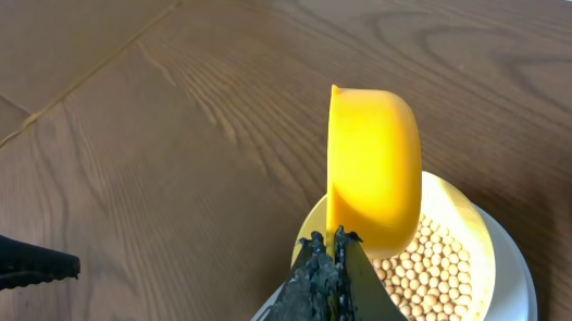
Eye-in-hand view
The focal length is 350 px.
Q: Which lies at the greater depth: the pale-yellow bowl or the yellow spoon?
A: the pale-yellow bowl
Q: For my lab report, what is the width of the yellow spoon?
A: approx. 31 millimeters
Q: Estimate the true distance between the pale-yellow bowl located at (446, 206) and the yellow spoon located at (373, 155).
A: approx. 133 millimeters
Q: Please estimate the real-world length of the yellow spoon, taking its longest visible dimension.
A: approx. 56 millimeters
